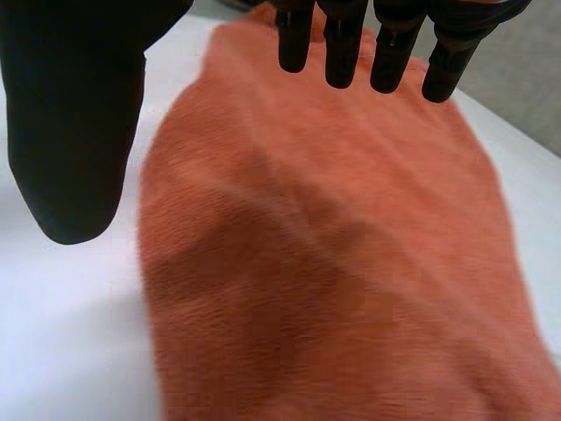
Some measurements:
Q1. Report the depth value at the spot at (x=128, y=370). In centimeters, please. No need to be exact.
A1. 17 cm

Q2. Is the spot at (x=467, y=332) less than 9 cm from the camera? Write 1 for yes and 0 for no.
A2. 0

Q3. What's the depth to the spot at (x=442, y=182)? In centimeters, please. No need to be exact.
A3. 36 cm

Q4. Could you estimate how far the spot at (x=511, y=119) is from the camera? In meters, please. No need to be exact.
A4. 0.66 m

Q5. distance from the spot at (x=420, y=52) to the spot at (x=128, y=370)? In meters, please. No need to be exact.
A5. 0.84 m

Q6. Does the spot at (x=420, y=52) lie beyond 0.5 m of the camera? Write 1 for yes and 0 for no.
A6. 1

